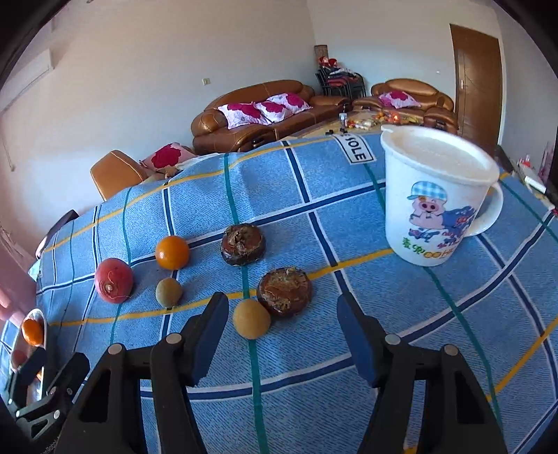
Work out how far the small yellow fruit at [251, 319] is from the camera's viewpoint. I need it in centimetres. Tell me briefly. 13.4 centimetres.
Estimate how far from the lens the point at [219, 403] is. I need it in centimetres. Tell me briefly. That's 10.7 centimetres.
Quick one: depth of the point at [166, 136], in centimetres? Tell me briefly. Close to 196.7 centimetres.
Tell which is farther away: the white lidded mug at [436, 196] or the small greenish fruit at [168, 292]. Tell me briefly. It's the small greenish fruit.
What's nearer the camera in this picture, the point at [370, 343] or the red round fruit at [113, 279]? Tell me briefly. The point at [370, 343] is closer.
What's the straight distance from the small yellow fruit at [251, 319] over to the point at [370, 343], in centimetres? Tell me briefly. It comes to 8.7 centimetres.
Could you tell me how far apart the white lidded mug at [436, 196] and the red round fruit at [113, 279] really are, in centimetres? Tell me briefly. About 28.2 centimetres apart.
